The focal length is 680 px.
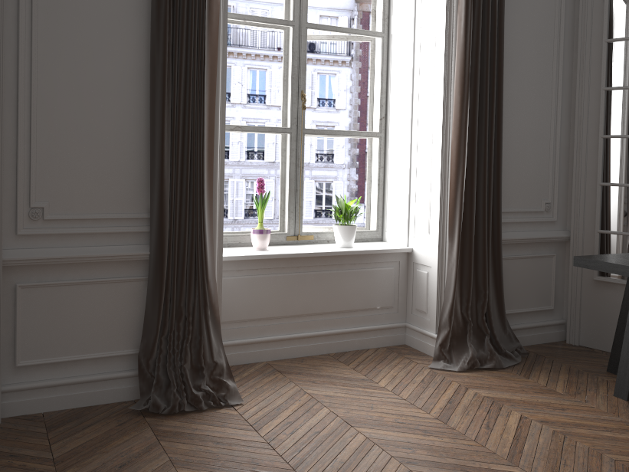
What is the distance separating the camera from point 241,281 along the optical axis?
4.28 meters

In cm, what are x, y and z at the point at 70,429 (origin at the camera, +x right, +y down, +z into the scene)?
(-114, 90, 329)

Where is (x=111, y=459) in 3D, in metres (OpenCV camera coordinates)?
(-0.86, 0.94, 2.99)

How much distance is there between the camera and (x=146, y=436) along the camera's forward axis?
10.6 feet

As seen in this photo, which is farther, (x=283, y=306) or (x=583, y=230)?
(x=583, y=230)

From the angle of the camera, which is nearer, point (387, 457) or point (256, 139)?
point (387, 457)

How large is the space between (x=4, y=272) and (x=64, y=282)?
0.92 feet

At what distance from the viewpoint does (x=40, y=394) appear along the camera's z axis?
3476 millimetres

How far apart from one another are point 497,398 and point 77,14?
3.01 meters

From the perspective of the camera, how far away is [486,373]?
4.23 meters

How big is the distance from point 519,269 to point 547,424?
1571 mm

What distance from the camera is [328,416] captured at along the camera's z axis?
11.5 ft

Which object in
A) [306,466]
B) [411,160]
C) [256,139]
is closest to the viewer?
[306,466]

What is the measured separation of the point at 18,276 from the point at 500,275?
9.64ft

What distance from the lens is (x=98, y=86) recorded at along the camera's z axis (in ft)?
11.3

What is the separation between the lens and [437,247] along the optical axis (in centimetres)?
449

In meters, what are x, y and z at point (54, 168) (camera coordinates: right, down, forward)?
(-1.29, -0.34, 3.40)

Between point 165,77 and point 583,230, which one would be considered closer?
point 165,77

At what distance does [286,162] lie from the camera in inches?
189

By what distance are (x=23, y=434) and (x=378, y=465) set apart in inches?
64.1

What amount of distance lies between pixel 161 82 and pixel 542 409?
2.63m

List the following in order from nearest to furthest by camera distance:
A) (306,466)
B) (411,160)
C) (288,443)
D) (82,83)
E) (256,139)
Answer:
1. (306,466)
2. (288,443)
3. (82,83)
4. (411,160)
5. (256,139)

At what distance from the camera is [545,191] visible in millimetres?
4840
